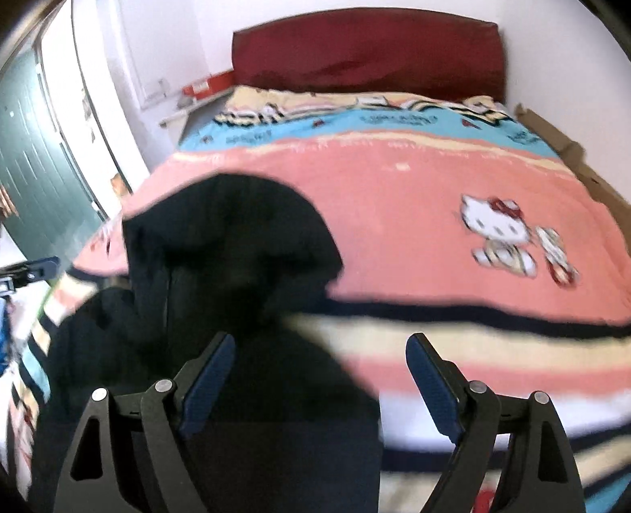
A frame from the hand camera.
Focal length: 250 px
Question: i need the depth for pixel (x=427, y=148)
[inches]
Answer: The depth is 23 in.

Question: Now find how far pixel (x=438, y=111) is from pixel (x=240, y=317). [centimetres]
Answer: Around 96 cm.

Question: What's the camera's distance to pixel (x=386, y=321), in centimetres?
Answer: 28 cm, roughly.

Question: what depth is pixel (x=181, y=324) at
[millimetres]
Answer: Somewhere near 253 mm.

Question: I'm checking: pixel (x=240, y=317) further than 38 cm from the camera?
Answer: No.

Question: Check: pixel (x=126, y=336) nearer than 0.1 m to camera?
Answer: No.

